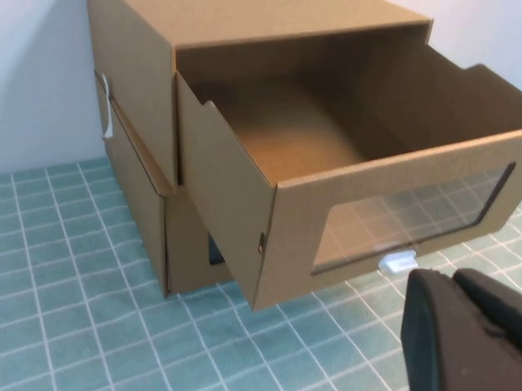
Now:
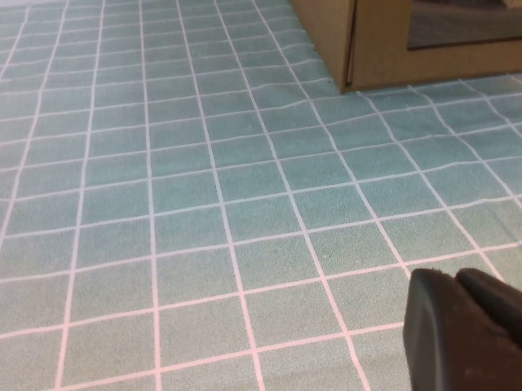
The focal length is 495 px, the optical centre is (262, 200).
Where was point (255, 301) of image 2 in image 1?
out of view
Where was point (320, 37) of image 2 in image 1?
[145, 242]
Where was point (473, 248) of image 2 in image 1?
out of view
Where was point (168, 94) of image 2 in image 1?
[11, 316]
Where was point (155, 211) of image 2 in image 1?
out of view
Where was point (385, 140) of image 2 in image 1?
[198, 349]
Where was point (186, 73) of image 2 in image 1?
[27, 287]
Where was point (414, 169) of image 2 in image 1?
[219, 379]
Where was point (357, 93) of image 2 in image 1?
[177, 296]
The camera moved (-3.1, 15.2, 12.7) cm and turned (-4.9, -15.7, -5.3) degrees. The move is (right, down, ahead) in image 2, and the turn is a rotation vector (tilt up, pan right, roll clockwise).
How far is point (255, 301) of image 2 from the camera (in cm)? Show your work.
Same point in image 1: out of view, so can't triangulate
Depth by eye ≈ 27.1 cm
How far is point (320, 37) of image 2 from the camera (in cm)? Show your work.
Same point in image 1: (145, 242)
Lens distortion: small
Corrected for the turn = (145, 242) rotated by (4.9, 15.7, 5.3) degrees = (281, 194)
Disparity in y = 194 − 37 = 157 px
Pixels from centre = 194 − 200 = -6 px
Depth = (focal length × move down − pixels from centre × move ahead) ÷ disparity = (495 × 15.2 − (-6) × 12.7) ÷ 157 = (7524 − (-76.2)) ÷ 157 = 7600.2 ÷ 157 = 48.4 cm
